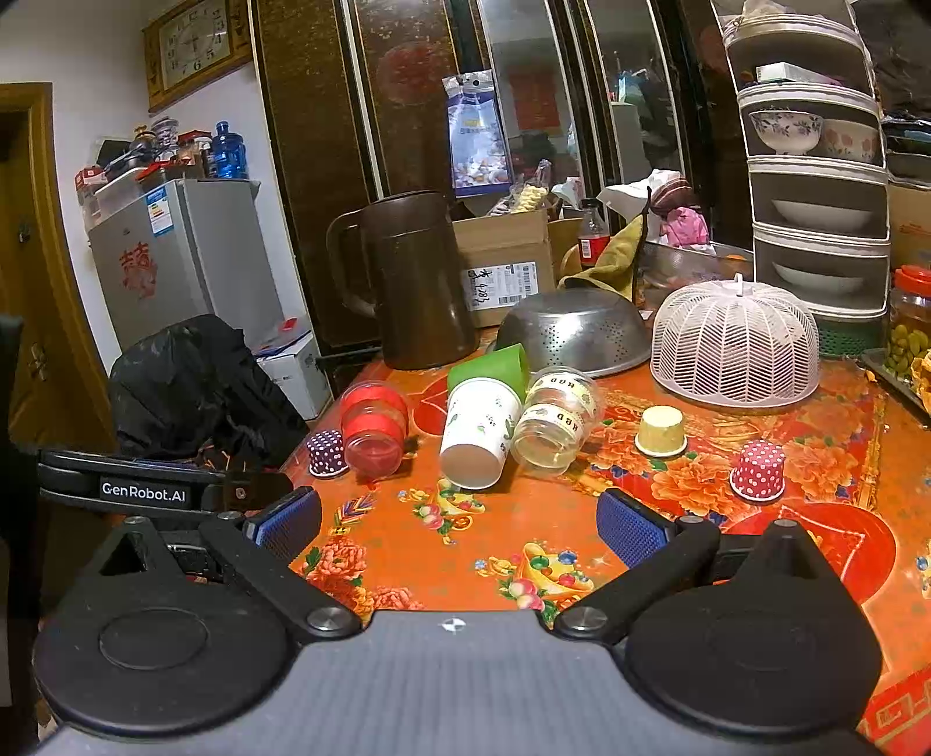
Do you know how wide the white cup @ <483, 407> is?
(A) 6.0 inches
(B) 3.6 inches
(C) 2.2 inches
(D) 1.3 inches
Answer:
C
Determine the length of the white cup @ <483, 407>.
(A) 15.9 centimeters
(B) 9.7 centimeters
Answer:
B
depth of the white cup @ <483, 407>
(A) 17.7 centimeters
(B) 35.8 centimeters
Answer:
B
